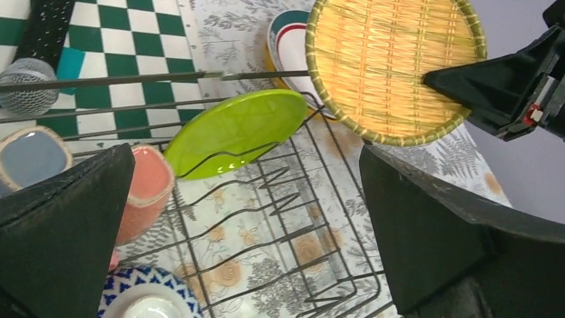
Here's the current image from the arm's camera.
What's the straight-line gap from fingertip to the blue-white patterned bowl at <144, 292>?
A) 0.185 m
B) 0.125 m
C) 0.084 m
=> A) 0.185 m
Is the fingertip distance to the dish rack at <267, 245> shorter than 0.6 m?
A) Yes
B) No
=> A) Yes
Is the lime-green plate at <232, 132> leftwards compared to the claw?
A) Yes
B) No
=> A) Yes
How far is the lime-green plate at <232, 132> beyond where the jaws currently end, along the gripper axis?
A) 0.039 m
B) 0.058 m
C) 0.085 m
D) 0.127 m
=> D) 0.127 m
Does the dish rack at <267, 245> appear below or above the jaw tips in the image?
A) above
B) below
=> B) below
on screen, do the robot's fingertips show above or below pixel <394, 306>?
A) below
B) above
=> B) above
